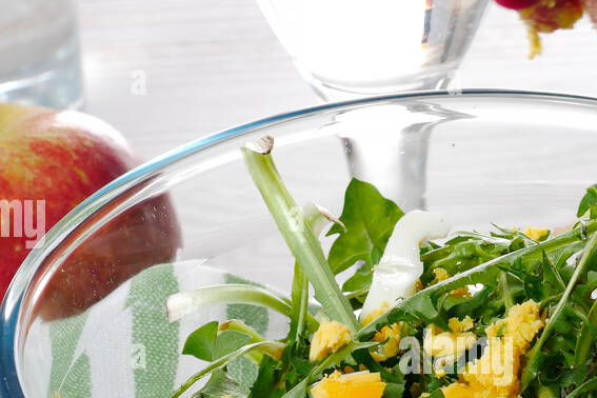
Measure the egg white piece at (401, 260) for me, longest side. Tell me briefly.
My estimate is 30 millimeters.
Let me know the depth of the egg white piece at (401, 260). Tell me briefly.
Roughly 561 millimeters from the viewpoint.
